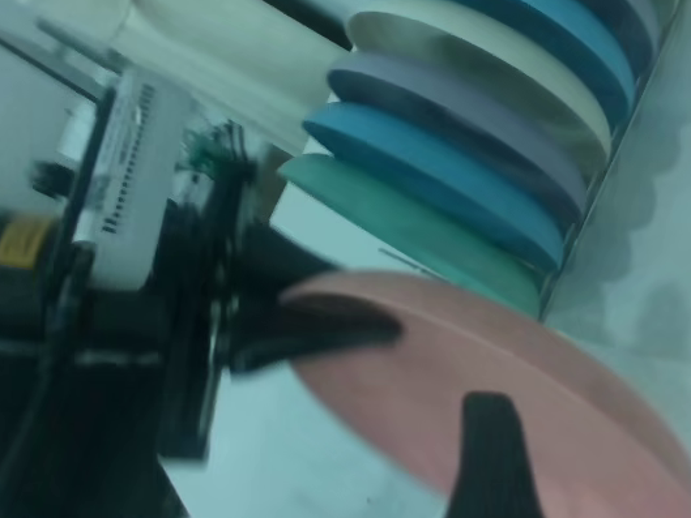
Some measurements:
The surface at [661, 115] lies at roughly 52.7 cm from the camera.
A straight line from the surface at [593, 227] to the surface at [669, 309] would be 8.9 cm long.
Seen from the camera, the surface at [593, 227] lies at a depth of 54.1 cm.
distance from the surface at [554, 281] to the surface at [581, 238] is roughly 3.5 cm
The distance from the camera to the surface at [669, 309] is 47.2 cm.
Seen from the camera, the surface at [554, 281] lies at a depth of 54.7 cm.
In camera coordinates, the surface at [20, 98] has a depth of 170.2 cm.
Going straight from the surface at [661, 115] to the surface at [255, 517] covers 49.8 cm.
